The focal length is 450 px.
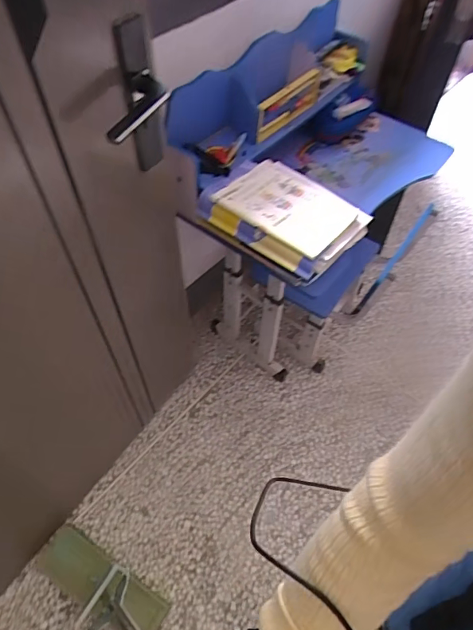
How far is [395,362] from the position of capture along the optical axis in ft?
5.020

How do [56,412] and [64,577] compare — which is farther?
[56,412]

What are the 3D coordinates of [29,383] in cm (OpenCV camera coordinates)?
(-60.6, 20.0, 128.2)

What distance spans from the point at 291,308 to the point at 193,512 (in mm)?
708

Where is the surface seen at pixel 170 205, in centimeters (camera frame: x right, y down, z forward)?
(-17.3, -28.2, 114.9)

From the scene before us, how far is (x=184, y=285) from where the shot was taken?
1462mm

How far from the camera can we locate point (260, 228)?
0.895m

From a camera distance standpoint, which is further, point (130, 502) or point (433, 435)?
point (130, 502)

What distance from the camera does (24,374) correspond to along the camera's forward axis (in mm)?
1263

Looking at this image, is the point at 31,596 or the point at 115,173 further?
the point at 31,596

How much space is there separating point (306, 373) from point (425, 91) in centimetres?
86.5

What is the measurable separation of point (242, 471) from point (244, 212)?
78.5 centimetres

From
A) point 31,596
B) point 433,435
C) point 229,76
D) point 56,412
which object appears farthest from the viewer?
point 56,412

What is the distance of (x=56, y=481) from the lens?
1368 millimetres

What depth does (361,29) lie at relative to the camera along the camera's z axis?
1.300 meters

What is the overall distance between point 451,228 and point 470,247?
0.103 meters

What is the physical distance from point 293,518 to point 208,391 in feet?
1.497

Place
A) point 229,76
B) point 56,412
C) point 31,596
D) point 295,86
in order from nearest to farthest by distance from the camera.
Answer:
point 229,76 < point 295,86 < point 31,596 < point 56,412

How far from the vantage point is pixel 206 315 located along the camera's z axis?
160.7cm

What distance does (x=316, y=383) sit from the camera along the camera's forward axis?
1.483 m

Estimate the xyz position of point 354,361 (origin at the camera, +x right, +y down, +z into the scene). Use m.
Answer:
(0.401, 0.157, 1.532)

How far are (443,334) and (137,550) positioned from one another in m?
1.213

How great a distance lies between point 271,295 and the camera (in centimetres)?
119.5
